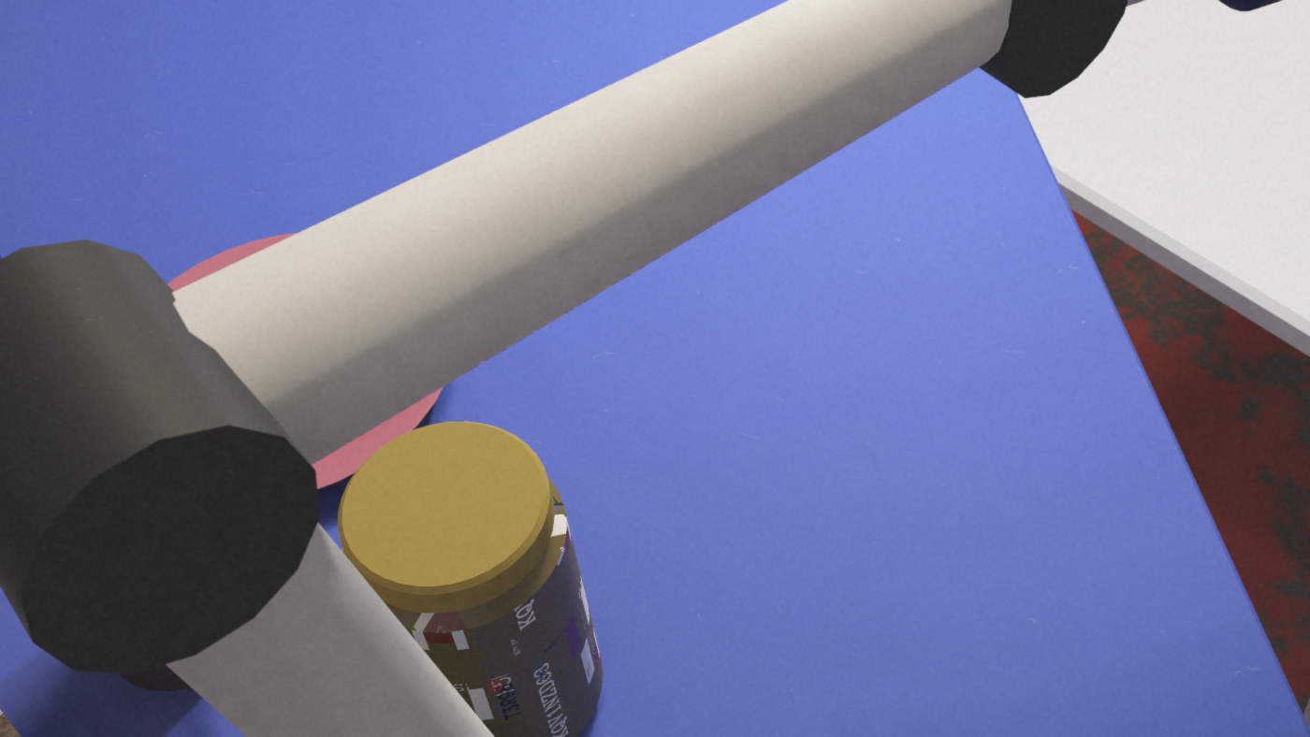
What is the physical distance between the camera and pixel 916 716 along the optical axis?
2.162ft

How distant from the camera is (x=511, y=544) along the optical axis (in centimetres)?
57.7

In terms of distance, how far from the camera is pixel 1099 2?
0.51m

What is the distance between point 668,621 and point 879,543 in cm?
9.3

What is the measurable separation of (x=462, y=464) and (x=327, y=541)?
25.2cm

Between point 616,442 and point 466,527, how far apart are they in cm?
18.7

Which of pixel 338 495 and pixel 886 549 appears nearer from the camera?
pixel 886 549

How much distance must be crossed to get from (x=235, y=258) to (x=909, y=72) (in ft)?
1.56

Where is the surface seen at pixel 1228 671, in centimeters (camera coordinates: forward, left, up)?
(65.8, -21.9, -11.5)

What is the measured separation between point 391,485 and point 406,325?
0.909 ft

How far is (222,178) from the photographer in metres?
0.91

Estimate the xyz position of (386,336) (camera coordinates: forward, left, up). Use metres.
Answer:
(0.326, 0.051, 0.006)

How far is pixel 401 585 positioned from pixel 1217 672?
1.030 feet

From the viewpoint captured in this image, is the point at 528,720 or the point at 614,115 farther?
the point at 528,720

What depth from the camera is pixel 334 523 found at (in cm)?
75.0

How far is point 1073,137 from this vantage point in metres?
1.31

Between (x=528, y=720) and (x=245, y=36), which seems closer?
(x=528, y=720)

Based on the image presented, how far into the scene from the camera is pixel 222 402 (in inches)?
11.24

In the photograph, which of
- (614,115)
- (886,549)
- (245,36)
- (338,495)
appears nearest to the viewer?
(614,115)

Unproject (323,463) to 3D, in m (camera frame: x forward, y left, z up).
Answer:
(0.757, 0.146, -0.042)

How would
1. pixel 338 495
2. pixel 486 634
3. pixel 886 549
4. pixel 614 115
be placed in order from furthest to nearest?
pixel 338 495 → pixel 886 549 → pixel 486 634 → pixel 614 115

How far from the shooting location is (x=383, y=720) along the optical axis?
37.1 centimetres

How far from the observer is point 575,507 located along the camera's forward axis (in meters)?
0.74
